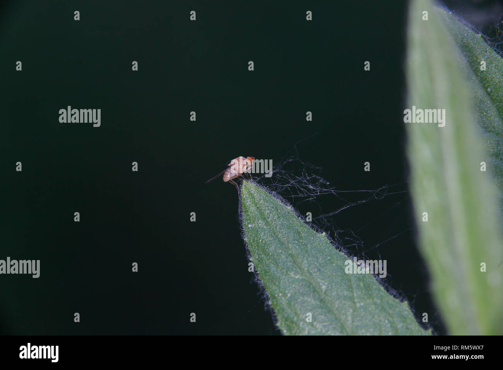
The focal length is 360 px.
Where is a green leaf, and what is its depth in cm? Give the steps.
Pixel: (315, 276)
Endpoints: (241, 207), (426, 334)
Apparent size = √((426 - 241)² + (334 - 207)²) = 224 px
Physical size ≈ 2.0 cm
Depth = focal length × physical size / apparent size = 360 × 2.0 / 224 = 3.2 cm
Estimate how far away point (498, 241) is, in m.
0.029
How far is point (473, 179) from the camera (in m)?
0.032
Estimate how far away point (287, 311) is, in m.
0.031
